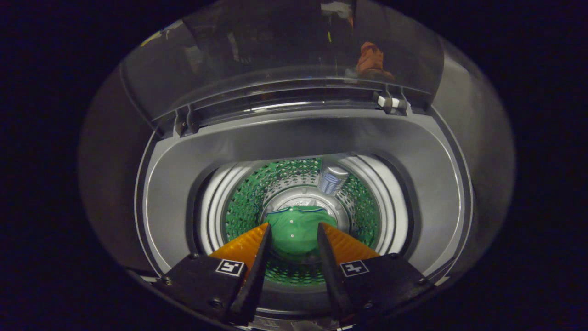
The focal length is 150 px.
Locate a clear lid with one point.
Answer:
[275,59]

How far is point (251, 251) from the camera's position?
8.9 centimetres

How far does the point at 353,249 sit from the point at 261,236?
0.08m

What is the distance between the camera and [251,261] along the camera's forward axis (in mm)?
74

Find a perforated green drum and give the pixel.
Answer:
[257,193]

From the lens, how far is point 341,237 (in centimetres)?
11.2

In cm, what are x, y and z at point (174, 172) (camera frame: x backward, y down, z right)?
(-14.3, 0.8, -16.3)

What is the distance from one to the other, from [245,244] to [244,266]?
0.117ft

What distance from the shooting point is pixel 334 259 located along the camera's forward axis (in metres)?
0.08

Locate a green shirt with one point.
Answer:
(294, 227)

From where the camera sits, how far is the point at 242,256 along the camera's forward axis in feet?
0.26

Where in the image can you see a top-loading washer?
[294, 138]

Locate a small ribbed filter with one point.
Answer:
(332, 179)

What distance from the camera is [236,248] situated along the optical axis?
0.09 m

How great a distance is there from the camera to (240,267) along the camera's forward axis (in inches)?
2.37

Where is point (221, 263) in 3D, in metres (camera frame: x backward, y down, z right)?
(-0.060, 0.066, -0.046)

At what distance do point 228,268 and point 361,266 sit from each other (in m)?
0.07

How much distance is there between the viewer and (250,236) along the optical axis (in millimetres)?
114
